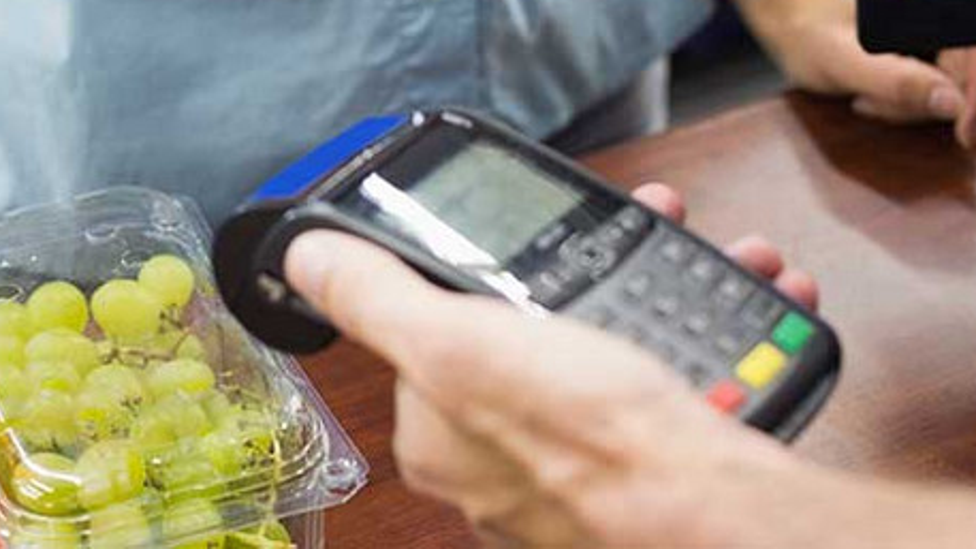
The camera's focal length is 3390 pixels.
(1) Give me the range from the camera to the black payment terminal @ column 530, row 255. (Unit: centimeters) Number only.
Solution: 100
